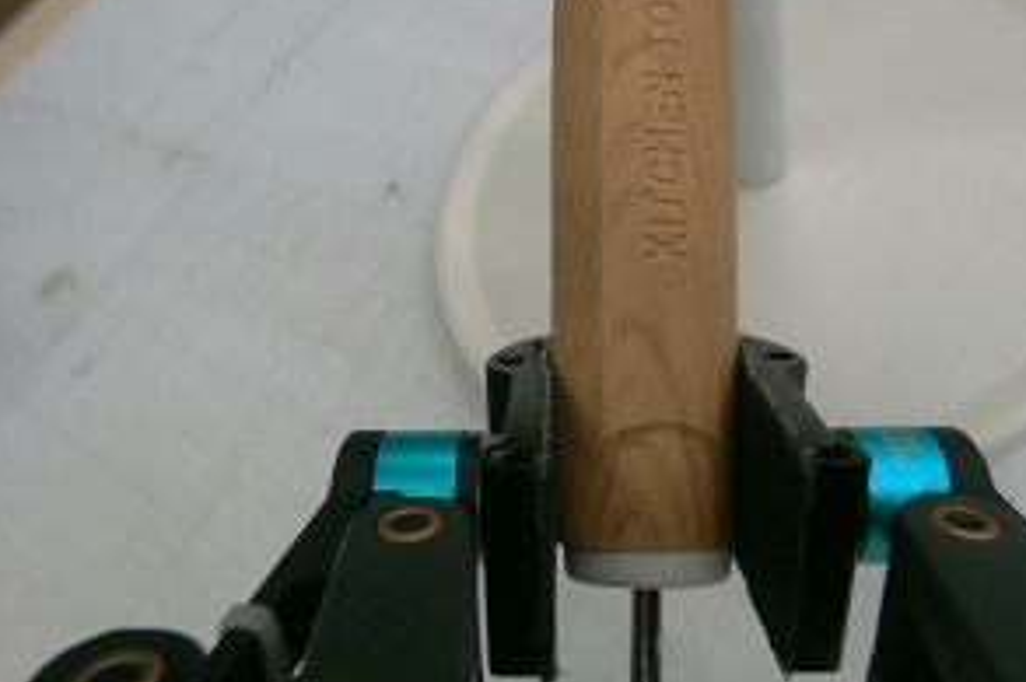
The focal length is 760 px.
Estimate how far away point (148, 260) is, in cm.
31.0
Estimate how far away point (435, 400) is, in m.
0.23
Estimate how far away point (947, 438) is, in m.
0.08
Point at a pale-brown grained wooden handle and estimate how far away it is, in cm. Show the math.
Pixel: (646, 138)
Endpoints: (555, 253), (733, 253)
Span in pixels = 733 − 555 = 178 px
Actual span ≈ 2.4 cm
Distance from the camera = focal length × actual span / span in pixels = 760 × 2.4 / 178 = 10.2 cm
